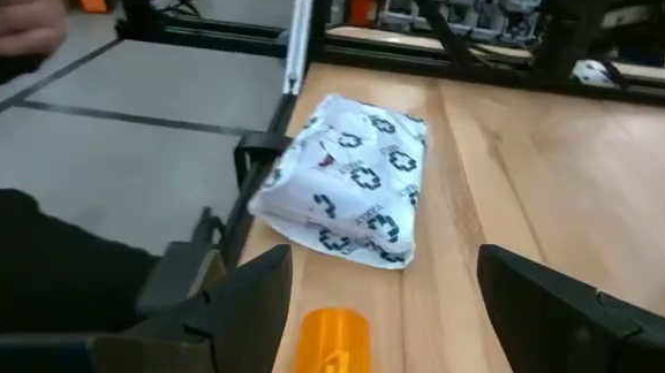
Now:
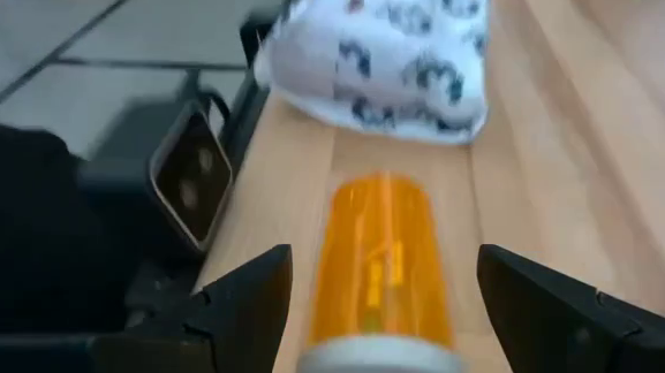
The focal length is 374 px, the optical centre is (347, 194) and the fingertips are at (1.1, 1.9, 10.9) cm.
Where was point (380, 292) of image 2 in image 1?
out of view
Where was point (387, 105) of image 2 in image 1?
[345, 236]
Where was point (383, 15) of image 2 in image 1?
[346, 172]
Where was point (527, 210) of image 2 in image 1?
[437, 324]
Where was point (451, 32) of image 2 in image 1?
[393, 188]
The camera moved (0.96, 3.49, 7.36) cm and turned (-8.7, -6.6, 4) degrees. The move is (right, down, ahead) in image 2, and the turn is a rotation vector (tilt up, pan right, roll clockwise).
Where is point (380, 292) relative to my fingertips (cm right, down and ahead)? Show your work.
Same point in image 1: out of view, so can't triangulate
Depth ≈ 9.9 cm
Right of the camera = (x - centre x) * depth / focal length = (380 - 347) * 9.9 / 374 = 0.9 cm
Down from the camera = (y - centre y) * depth / focal length = (292 - 194) * 9.9 / 374 = 2.6 cm
From the fingertips = (right, down, depth) - fingertips = (0.9, 2.6, 9.9) - (1.1, 1.9, 10.9) = (-0.2, 0.7, -1.0) cm
Between the fingers? yes
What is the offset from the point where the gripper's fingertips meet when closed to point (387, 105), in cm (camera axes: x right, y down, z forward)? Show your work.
Same point in image 1: (345, 236)
Lens distortion: small
Corrected for the turn = (345, 236) rotated by (8.7, 6.6, -4) degrees = (389, 178)
Parallax in y = 178 - 105 = 73 px
Pixels from centre = 178 - 194 = -16 px
Depth = (focal length * move down - pixels from centre * move ahead) / parallax = (374 * 3.49 - (-16) * 7.36) / 73 = (1305.26 - (-117.76)) / 73 = 1423.02 / 73 = 19.5 cm
Right of the camera = (x - centre x) * depth / focal length = (387 - 347) * 19.5 / 374 = 2.1 cm
Down from the camera = (y - centre y) * depth / focal length = (105 - 194) * 19.5 / 374 = -4.6 cm
From the fingertips = (right, down, depth) - fingertips = (2.1, -4.6, 19.5) - (1.1, 1.9, 10.9) = (1.0, -6.5, 8.6) cm
Between the fingers? no
